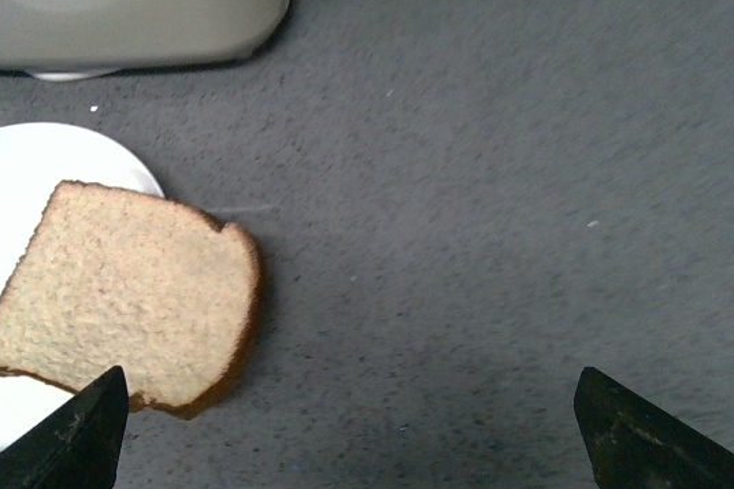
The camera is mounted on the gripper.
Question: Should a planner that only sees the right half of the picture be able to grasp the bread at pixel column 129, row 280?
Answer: no

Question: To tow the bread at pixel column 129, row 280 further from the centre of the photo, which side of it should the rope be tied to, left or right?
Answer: left

